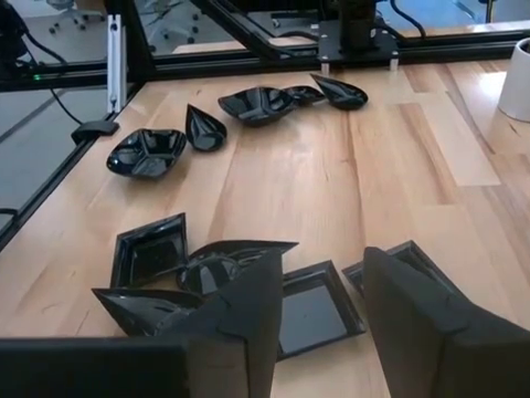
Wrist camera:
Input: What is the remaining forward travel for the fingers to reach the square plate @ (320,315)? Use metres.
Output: 0.109 m
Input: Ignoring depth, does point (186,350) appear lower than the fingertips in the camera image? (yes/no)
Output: yes
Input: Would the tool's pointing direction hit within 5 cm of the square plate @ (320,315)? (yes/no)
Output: no
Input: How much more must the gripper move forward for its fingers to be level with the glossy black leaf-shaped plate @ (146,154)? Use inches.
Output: 11.8 in
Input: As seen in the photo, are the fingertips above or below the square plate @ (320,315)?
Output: above
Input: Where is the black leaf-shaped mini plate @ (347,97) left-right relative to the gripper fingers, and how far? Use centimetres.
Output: 6.2 cm right
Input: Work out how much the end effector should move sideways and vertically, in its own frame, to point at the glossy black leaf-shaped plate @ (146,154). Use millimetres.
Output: 175 mm left, 36 mm down
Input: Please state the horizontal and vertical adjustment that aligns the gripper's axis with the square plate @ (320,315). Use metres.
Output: 0.009 m right, 0.106 m down
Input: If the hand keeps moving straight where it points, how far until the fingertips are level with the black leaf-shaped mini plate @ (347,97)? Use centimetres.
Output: 40.0 cm
